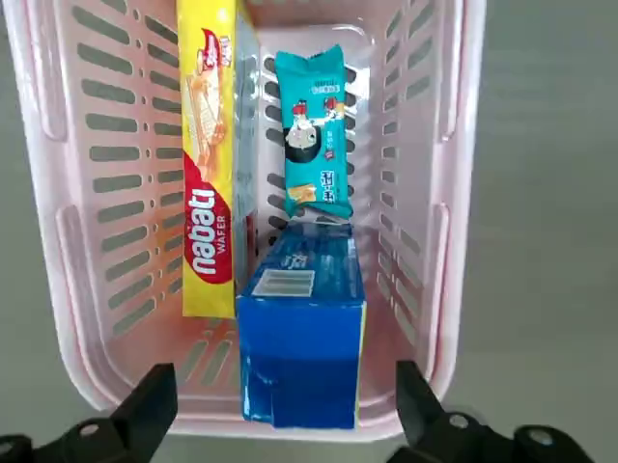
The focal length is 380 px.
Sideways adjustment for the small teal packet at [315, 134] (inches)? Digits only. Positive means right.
+0.5
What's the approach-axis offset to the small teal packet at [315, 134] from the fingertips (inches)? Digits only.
5.1
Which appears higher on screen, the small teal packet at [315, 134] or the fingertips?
The small teal packet at [315, 134].
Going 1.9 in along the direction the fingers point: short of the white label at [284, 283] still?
No.
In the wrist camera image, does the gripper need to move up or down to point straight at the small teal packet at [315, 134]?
up
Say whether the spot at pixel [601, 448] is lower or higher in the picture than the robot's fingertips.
Lower.
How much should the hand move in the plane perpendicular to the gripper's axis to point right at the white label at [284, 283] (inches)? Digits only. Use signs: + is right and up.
-0.1, +1.2
